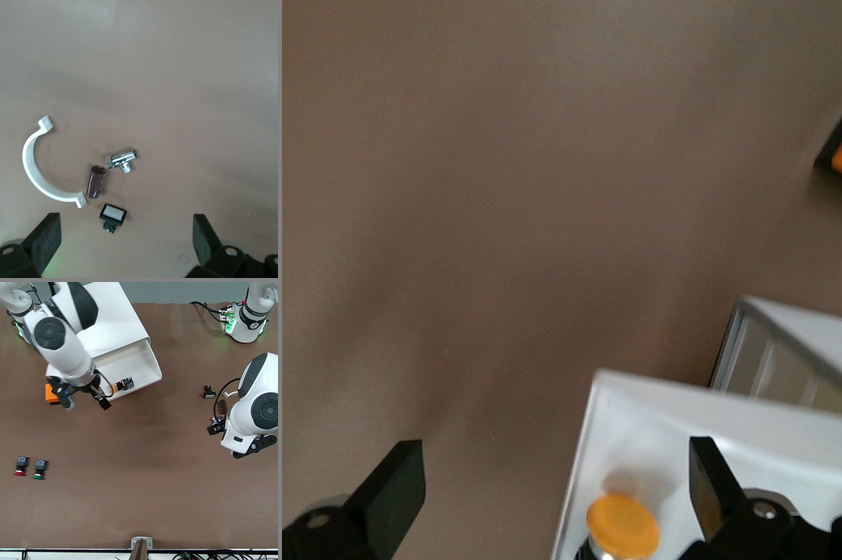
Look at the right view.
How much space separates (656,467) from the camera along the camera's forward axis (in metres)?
0.23

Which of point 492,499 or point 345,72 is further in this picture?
point 492,499

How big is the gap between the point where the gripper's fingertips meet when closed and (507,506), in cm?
40.7

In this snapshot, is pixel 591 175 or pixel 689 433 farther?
pixel 591 175

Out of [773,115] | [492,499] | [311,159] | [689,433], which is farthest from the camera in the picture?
[492,499]

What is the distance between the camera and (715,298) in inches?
17.27

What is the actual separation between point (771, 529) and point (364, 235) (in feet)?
1.41

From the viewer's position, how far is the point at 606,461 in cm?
22.9

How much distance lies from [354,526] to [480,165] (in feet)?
1.16

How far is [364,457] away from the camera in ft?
1.66

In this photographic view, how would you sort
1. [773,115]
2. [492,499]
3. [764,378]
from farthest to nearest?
1. [492,499]
2. [773,115]
3. [764,378]

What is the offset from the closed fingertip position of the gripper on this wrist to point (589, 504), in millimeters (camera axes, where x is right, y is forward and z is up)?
(16, 74, -59)

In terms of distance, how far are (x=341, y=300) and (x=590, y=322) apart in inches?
9.82

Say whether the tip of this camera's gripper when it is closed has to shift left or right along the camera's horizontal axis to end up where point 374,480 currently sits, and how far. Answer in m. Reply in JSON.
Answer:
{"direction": "left", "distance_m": 0.049}

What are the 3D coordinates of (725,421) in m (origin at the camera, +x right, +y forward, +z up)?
(0.073, 0.198, -0.064)

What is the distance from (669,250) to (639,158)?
0.09 m

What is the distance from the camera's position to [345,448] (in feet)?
1.65

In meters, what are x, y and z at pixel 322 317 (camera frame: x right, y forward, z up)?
(-0.240, 0.465, -0.038)

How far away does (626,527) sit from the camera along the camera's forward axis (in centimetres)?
22.4

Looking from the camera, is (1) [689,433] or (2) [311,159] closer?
(1) [689,433]

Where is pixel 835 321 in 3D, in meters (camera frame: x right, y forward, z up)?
(0.260, 0.412, -0.039)

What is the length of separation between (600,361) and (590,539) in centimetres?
23.5

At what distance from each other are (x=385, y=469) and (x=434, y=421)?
1.252 ft

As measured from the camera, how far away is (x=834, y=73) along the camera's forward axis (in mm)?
379

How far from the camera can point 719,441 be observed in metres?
0.18

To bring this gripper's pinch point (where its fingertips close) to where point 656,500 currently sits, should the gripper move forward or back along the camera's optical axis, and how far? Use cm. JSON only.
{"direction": "forward", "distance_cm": 7.2}

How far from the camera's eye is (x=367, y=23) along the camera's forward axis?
39.4cm
